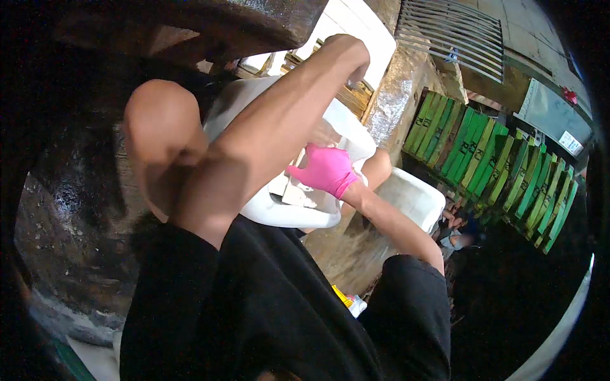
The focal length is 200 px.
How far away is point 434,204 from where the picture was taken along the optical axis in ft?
2.774

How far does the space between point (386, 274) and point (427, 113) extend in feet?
3.811

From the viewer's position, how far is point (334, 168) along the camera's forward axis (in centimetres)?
36.1

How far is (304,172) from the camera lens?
0.390 m

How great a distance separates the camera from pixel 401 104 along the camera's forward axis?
828 millimetres

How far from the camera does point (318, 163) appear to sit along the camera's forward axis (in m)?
0.370

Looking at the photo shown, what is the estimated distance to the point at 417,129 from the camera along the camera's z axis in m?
1.045

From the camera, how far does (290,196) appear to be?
0.434 meters

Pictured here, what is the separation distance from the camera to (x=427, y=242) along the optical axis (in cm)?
30.5

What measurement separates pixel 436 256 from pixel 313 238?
0.732 meters

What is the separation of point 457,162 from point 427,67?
0.667 meters

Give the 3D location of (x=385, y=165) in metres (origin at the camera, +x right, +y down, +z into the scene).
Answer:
(0.202, -0.067, 0.455)

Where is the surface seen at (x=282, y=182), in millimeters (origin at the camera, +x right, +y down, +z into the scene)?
(-48, -23, 435)

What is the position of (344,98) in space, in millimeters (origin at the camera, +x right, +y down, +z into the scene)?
(145, -335, 629)

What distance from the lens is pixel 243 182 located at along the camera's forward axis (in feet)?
0.557
